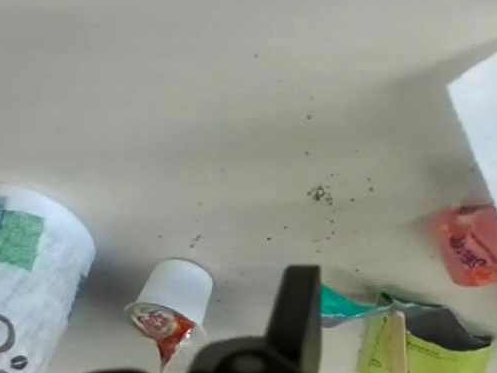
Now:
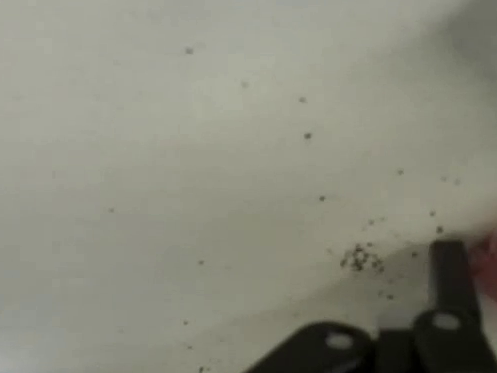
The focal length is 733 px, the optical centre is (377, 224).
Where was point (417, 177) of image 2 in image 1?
[365, 156]
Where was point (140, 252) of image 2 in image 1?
[186, 154]
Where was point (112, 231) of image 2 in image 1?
[174, 138]
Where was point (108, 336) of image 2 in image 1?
[146, 199]
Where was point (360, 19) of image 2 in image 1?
[354, 67]
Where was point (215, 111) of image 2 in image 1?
[260, 90]
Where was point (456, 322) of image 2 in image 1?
on the gripper
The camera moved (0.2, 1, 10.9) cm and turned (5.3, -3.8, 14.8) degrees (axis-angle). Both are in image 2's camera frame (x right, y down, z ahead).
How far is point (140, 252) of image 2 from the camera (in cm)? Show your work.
In image 1: (186, 154)
Lens distortion: small
Corrected for the turn = (186, 154) rotated by (-5.3, 3.8, -14.8) degrees = (234, 266)
Parallax in x = 234 - 140 = 94 px
Pixels from centre = 234 - 377 = -143 px
Depth = (focal length × move right - pixels from centre × move ahead) / parallax = (733 × 0.2 - (-143) × 10.9) / 94 = (146.6 - (-1558.7)) / 94 = 1705.3 / 94 = 18.1 cm
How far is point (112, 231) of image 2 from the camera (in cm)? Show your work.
In image 1: (174, 138)
Lens distortion: small
Corrected for the turn = (174, 138) rotated by (-5.3, 3.8, -14.8) degrees = (219, 254)
Parallax in x = 219 - 112 = 107 px
Pixels from centre = 219 - 377 = -158 px
Depth = (focal length × move right - pixels from centre × move ahead) / parallax = (733 × 0.2 - (-158) × 10.9) / 107 = (146.6 - (-1722.2)) / 107 = 1868.8 / 107 = 17.5 cm
